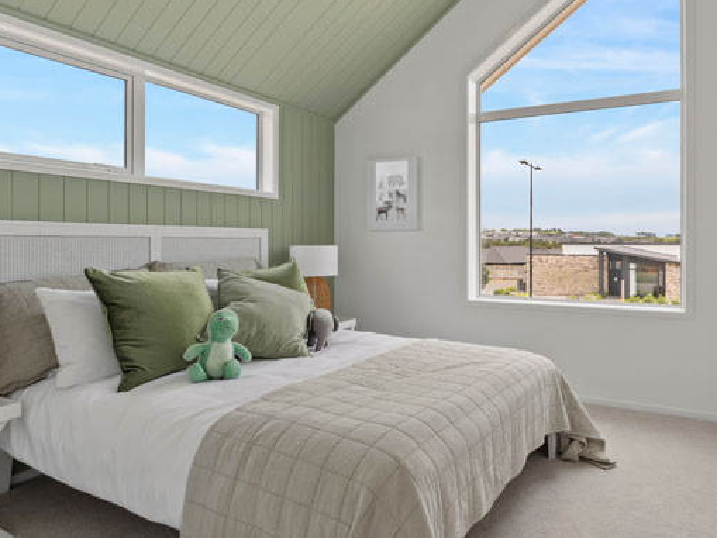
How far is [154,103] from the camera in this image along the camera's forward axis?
3.41 meters

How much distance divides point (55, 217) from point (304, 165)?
6.45 feet

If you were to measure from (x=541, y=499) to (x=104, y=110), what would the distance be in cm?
304

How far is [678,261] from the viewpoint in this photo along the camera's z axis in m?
3.29

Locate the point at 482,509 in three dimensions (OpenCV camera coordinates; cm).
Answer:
(43, 82, 180)

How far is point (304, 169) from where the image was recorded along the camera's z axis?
14.5 ft

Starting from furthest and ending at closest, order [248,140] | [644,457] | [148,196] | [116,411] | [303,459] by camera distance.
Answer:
1. [248,140]
2. [148,196]
3. [644,457]
4. [116,411]
5. [303,459]

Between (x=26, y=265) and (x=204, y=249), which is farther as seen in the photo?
(x=204, y=249)

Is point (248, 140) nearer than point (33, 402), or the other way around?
point (33, 402)

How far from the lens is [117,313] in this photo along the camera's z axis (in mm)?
2382

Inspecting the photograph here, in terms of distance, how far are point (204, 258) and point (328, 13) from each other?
1.82 metres

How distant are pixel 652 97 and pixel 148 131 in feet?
10.6

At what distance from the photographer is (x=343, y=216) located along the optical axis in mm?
4709

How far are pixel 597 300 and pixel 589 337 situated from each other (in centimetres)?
30

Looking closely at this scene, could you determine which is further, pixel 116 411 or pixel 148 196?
pixel 148 196

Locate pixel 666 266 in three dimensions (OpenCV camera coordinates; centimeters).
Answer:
(211, -1, 336)

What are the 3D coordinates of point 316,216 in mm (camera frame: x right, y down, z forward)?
(-331, -450, 4556)

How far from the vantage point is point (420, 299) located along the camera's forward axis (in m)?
4.29

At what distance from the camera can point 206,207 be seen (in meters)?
3.65

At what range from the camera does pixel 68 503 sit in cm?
252

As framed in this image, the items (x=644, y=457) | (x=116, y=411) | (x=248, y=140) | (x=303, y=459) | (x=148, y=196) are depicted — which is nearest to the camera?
(x=303, y=459)

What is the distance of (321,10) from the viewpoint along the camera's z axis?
3537 mm

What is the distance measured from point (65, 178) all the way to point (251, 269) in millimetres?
1191
